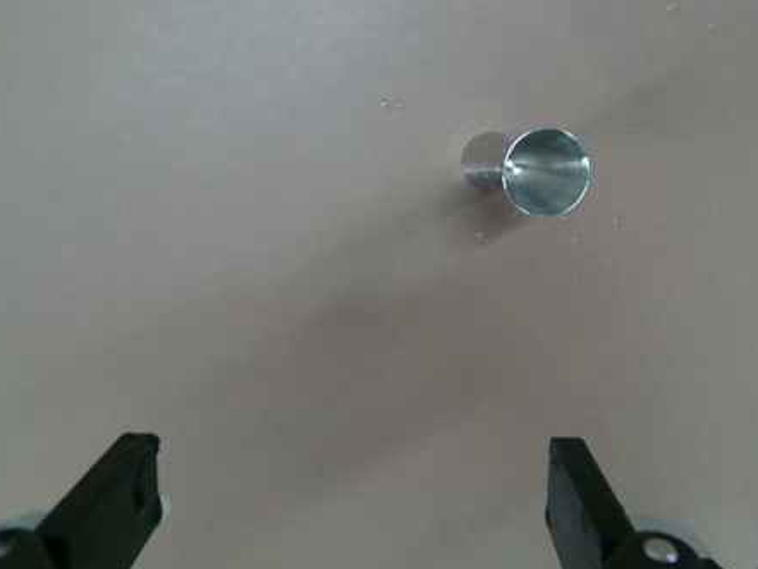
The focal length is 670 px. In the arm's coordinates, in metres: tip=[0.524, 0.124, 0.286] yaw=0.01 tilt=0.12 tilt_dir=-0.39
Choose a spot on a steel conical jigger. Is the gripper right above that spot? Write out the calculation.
Steel conical jigger: pixel (542, 167)
Going straight down, the gripper lands at: (335, 233)
Gap right in the picture ≈ 0.113 m
Gap up in the picture ≈ 0.048 m
Picture right, in the arm's axes = (cos(yaw), sin(yaw)) = (cos(0.01), sin(0.01)) = (1.000, 0.010)
Picture up, in the arm's axes = (-sin(yaw), cos(yaw)) = (-0.010, 1.000)
Move = gap right × picture right + gap up × picture up = 0.113 × (1.000, 0.010) + 0.048 × (-0.010, 1.000) = (0.113, 0.049) m
Target = tip + move = (0.524, 0.124) + (0.113, 0.049) = (0.637, 0.173) m
Distance to move = √(0.113² + 0.049²) = 0.123 m
Lined up (within 0.02 m)? 0.123 ≥ 0.02, so no
